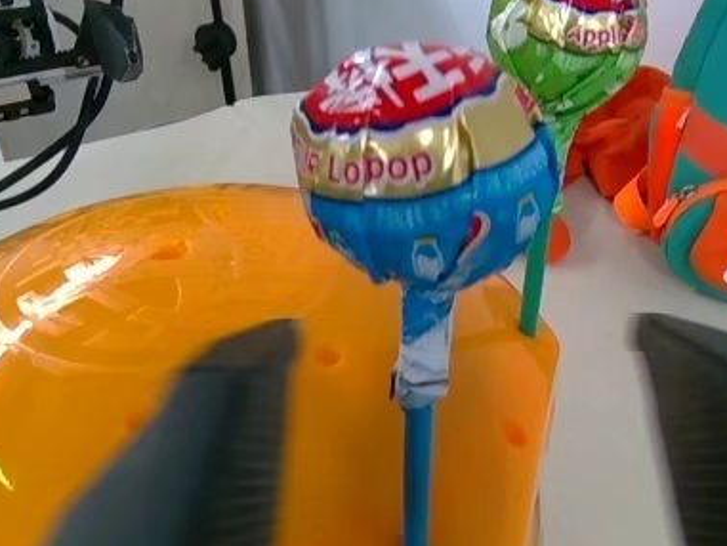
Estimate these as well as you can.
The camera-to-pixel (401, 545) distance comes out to 0.118 m.
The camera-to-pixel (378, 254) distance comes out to 0.092 m.
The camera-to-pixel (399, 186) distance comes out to 0.089 m.
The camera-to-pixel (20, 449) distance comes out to 0.125 m.
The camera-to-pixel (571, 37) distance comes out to 0.140 m.
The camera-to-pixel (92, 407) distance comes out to 0.130 m.
